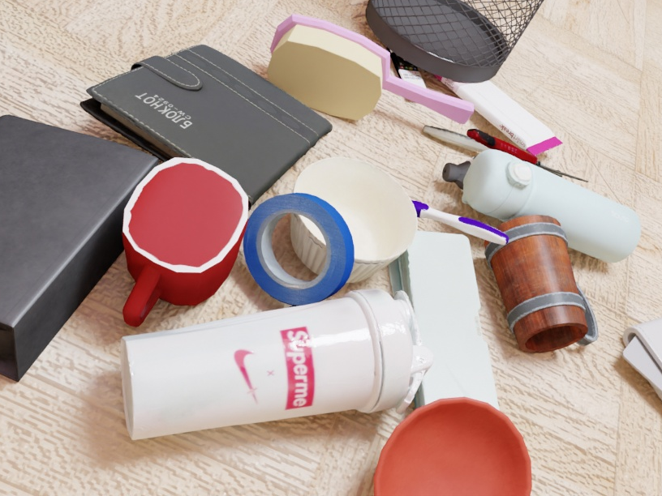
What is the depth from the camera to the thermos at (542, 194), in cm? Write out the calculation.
Edge pixels: (449, 168), (636, 248)
True span across the line of sight: about 21.1 cm
Apparent span = sqrt((636 - 449)^2 + (248 - 168)^2) = 203 px
Focal length: about 740 px
Depth = focal length * true span / apparent span = 740 * 21.1 / 203 = 76.9 cm
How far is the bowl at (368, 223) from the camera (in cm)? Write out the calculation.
Edge pixels: (290, 219), (417, 219)
True span across the line of sight: about 11.5 cm
Apparent span = 417 - 290 = 127 px
Depth = focal length * true span / apparent span = 740 * 11.5 / 127 = 67.0 cm
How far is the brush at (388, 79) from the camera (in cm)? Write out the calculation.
Edge pixels: (274, 31), (472, 104)
True span across the line of sight: about 22.4 cm
Apparent span = sqrt((472 - 274)^2 + (104 - 31)^2) = 211 px
Depth = focal length * true span / apparent span = 740 * 22.4 / 211 = 78.6 cm
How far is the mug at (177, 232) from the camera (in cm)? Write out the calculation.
Edge pixels: (184, 158), (184, 305)
True span across the line of sight: about 11.0 cm
Apparent span = 305 - 158 = 147 px
Depth = focal length * true span / apparent span = 740 * 11.0 / 147 = 55.4 cm
